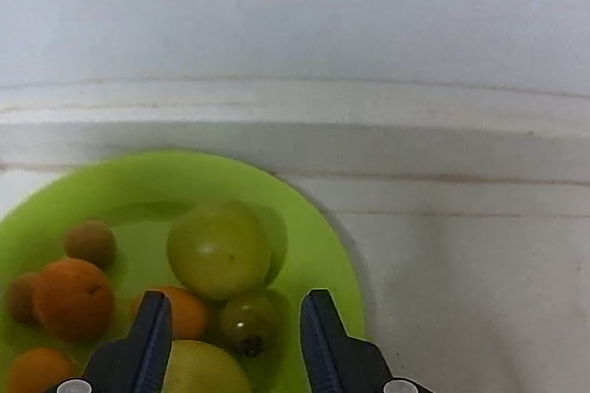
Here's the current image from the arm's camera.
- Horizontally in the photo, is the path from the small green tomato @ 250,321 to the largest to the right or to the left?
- Left
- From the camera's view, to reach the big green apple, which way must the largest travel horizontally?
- Right
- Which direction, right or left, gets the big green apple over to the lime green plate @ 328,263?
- Right
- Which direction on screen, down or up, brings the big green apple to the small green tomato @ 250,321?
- Down
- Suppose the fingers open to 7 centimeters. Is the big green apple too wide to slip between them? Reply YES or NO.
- NO
